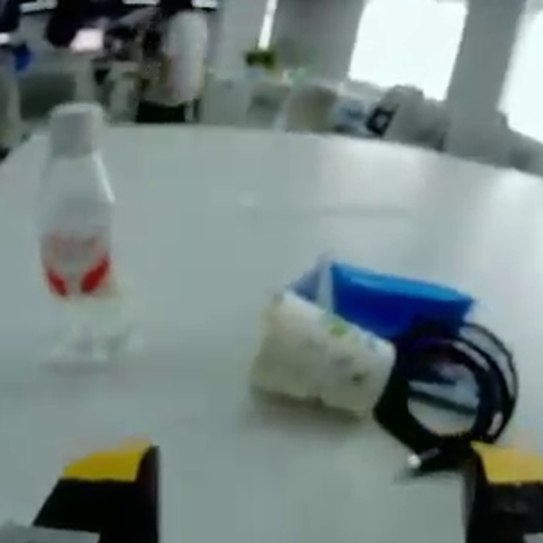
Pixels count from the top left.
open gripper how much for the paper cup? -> 5.3 centimeters
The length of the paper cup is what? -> 8.0 centimeters
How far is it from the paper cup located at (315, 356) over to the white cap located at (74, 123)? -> 19.1 centimeters
